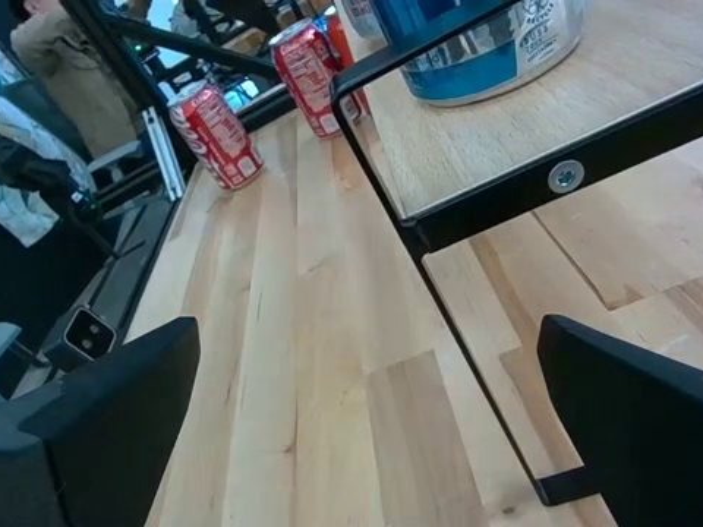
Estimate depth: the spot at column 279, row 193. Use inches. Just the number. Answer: 21.0
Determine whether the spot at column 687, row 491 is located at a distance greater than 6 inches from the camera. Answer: No
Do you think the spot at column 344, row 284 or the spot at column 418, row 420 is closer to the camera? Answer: spot at column 418, row 420
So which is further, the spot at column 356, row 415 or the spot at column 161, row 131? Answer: spot at column 161, row 131
